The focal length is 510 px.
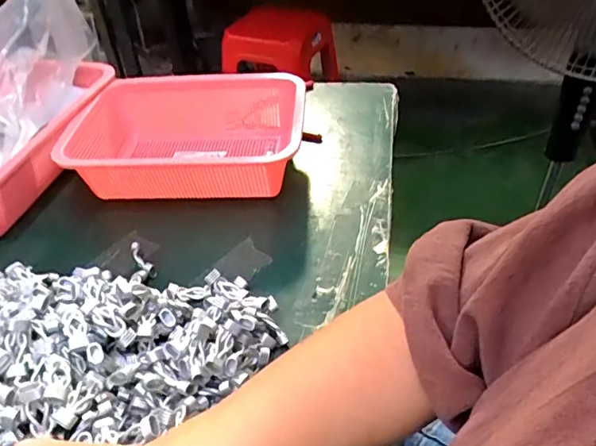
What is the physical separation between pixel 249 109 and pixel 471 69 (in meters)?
2.023

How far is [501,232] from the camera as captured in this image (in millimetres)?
309

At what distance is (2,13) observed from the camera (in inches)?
21.09

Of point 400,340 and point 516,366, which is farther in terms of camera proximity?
point 400,340

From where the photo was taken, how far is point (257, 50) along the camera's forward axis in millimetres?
1534

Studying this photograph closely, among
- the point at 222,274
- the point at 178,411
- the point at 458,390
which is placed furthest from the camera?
the point at 222,274

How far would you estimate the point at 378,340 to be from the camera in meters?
0.314

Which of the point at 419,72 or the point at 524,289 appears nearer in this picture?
the point at 524,289

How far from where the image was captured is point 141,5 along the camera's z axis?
178.1 cm

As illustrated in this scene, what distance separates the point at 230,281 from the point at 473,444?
11.17 inches

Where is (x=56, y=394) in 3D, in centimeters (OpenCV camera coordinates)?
(-15.7, 11.1, 33.2)

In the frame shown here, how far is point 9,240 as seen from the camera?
54.8cm

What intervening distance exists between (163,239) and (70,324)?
177mm

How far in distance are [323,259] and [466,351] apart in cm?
24.0

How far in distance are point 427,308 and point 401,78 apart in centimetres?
228.5

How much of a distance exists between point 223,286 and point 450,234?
226mm

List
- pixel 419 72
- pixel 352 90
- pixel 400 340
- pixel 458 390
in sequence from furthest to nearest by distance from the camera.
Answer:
pixel 419 72 → pixel 352 90 → pixel 400 340 → pixel 458 390

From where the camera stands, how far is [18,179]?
0.550m

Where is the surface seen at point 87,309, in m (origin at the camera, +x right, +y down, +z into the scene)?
(-0.162, 0.066, 0.391)

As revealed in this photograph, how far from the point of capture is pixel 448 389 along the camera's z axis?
11.23 inches

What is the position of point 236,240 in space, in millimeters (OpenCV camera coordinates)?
(-65, 19, 536)

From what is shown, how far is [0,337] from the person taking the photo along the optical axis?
36.7cm

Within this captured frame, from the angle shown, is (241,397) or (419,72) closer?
(241,397)
